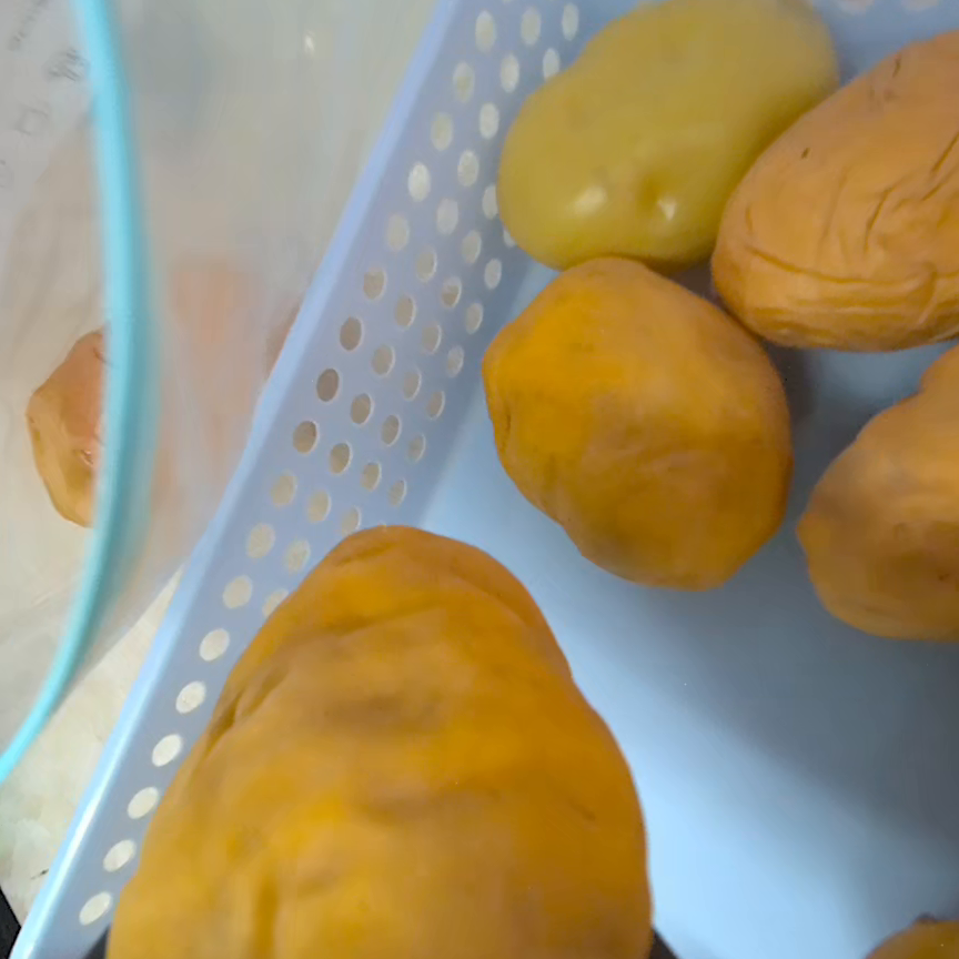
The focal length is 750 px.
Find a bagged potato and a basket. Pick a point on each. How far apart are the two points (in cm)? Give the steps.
Bagged potato: pixel (377, 938), depth ~ 6.5 cm
Basket: pixel (821, 748), depth ~ 18.0 cm
Difference in the image plane ~ 10.9 cm
Depth difference = 18.0 - 6.5 = 11.5 cm
Straight-line distance = sqrt(difference in the image plane**2 + depth difference**2) = sqrt(10.9**2 + 11.5**2) = 15.8 cm
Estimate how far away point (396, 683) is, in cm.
8.1
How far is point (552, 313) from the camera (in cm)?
19.2
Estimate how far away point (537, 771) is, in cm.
7.6
